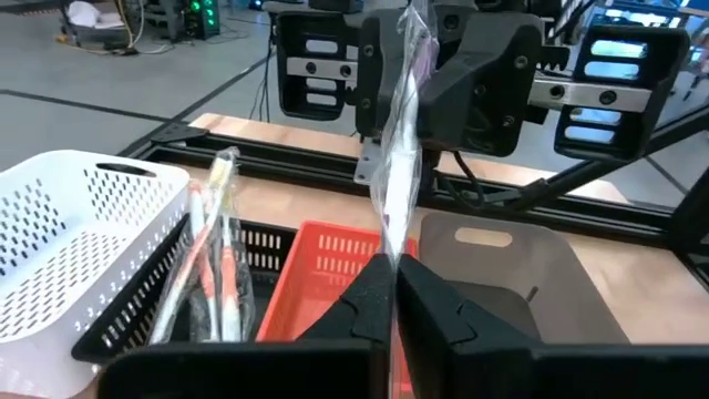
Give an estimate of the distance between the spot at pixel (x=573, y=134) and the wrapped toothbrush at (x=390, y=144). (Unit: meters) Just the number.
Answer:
0.12
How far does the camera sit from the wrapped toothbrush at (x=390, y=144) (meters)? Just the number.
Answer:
0.12
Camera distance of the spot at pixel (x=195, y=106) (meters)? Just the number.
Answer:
2.75
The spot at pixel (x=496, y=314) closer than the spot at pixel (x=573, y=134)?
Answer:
No.
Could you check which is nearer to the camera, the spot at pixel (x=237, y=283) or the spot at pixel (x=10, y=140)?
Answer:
spot at pixel (x=237, y=283)
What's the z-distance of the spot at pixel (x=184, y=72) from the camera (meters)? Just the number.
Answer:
3.34
